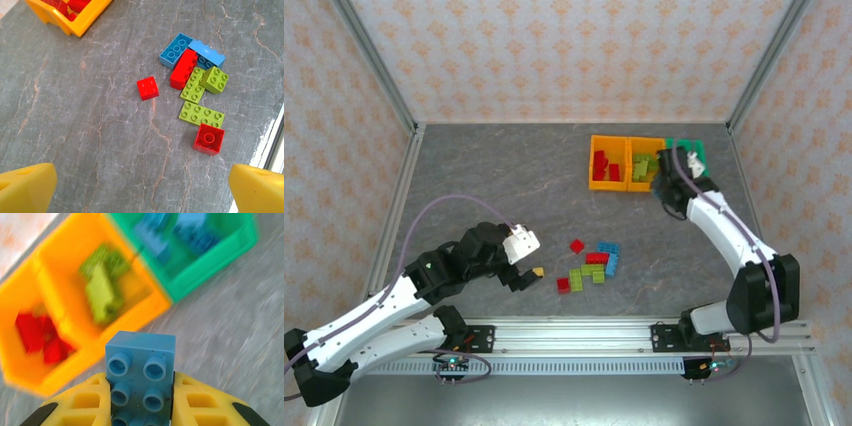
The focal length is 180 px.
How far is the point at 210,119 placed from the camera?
0.880ft

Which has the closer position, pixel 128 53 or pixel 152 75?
pixel 152 75

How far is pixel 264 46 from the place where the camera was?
0.307m

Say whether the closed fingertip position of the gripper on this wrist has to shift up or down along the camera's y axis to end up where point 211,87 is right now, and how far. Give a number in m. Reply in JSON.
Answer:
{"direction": "up", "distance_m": 0.065}

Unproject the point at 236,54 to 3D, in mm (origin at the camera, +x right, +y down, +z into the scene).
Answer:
(175, -95, 312)

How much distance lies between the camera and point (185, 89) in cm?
29.5

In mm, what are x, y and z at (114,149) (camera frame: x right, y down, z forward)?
(-43, 71, 291)

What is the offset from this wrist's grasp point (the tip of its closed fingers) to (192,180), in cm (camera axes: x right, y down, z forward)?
(7.5, 7.2, 15.8)

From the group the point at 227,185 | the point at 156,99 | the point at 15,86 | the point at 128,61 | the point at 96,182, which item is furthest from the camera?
the point at 15,86

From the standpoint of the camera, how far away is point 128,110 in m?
0.312

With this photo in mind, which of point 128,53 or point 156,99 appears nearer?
point 156,99

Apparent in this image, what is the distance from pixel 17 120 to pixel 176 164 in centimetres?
32.2

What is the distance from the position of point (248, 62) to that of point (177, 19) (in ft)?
0.548

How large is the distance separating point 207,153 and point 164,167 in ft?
0.216

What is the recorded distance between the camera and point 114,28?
0.393 metres

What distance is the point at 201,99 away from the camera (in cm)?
29.4

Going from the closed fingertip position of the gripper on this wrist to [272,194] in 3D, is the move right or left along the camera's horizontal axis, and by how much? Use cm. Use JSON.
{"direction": "right", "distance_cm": 4.8}

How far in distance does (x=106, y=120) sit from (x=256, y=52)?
0.292m

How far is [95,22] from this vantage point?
1.355 ft

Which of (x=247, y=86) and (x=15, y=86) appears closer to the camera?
(x=247, y=86)

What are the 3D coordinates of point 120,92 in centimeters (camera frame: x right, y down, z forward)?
(-3.6, -2.8, 32.9)

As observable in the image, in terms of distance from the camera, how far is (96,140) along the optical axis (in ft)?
0.993

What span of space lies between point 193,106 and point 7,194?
26.0 centimetres

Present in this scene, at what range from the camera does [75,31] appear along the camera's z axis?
0.364 meters

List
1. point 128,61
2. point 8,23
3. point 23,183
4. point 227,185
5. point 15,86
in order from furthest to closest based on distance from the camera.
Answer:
point 8,23, point 15,86, point 128,61, point 227,185, point 23,183

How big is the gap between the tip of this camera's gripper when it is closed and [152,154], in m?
0.188

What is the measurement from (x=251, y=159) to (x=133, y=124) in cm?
18.5
